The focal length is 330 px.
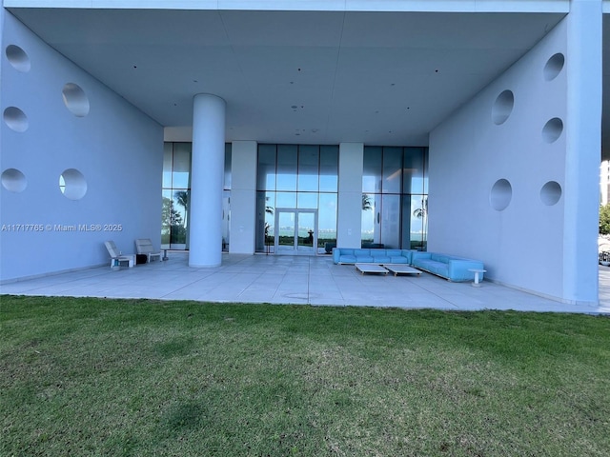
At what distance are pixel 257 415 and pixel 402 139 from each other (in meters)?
17.4

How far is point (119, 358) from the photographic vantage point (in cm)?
376

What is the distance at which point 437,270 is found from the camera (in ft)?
35.8

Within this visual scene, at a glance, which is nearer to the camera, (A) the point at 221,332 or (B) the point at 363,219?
(A) the point at 221,332

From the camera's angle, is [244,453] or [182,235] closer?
[244,453]

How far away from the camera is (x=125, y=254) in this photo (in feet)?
42.2

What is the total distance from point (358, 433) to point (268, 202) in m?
17.6

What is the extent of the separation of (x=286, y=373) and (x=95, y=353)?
2305 millimetres

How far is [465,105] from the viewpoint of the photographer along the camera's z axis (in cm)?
1255

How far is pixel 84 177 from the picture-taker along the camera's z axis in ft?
34.8

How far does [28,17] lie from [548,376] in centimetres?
1259

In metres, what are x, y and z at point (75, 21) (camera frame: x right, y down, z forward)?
(-5.75, -5.20, 8.26)

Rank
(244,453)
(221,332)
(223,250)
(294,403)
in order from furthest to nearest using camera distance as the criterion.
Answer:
(223,250) → (221,332) → (294,403) → (244,453)

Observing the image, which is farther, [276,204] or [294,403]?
[276,204]

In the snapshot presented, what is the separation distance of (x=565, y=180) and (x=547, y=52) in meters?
3.35

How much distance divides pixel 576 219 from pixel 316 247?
13.3m

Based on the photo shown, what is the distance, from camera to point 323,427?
2.56 metres

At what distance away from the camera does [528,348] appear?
4.33 m

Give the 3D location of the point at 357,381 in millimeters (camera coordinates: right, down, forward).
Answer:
(537, 1552, 3338)

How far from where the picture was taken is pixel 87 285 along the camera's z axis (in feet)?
26.5

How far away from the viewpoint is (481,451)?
2.33 metres

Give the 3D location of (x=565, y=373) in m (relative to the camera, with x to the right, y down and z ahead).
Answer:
(2.86, 1.60, 3.61)

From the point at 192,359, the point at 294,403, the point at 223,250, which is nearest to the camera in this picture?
the point at 294,403
